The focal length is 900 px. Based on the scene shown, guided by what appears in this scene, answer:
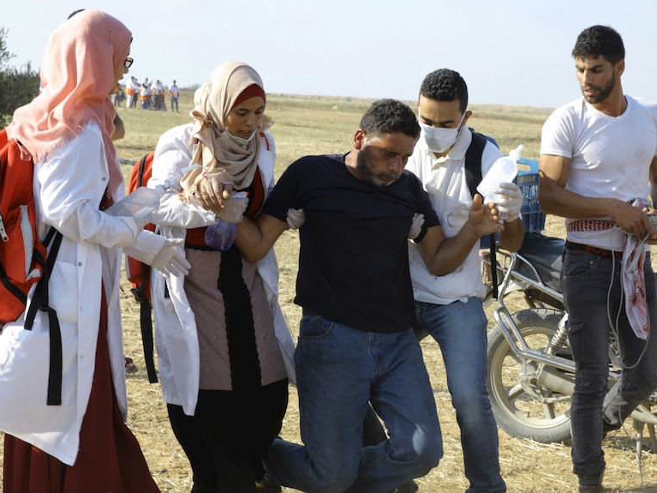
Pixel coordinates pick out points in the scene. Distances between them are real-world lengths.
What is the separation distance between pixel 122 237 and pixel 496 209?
5.01ft

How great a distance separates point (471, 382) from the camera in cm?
384

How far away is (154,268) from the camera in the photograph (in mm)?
3695

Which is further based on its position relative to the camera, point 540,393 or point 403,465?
point 540,393

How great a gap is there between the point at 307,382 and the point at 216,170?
1.02 metres

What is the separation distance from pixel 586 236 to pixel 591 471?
1133mm

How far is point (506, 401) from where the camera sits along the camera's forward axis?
549cm

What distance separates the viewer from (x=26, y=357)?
323cm

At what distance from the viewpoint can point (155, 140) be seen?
27.3 m

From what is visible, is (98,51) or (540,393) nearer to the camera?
(98,51)

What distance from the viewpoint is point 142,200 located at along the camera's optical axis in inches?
133

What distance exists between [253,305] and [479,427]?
1.09 meters

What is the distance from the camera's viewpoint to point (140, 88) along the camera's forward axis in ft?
175

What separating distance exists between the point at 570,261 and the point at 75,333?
2.40m

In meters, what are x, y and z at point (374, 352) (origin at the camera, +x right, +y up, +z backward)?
(0.20, -0.45, -3.84)

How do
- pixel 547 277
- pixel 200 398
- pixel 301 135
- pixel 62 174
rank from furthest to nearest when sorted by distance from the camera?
pixel 301 135 > pixel 547 277 > pixel 200 398 > pixel 62 174

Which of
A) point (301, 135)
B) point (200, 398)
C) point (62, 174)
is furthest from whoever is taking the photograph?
point (301, 135)

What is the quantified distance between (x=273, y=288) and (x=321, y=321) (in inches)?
9.8

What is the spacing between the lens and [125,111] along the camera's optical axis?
151ft

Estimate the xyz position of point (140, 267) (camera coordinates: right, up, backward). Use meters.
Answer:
(-0.79, -0.09, -3.79)

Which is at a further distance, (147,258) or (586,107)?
(586,107)

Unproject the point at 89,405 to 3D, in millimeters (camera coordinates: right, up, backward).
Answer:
(-908, -602, -3418)

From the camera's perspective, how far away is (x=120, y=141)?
2489cm
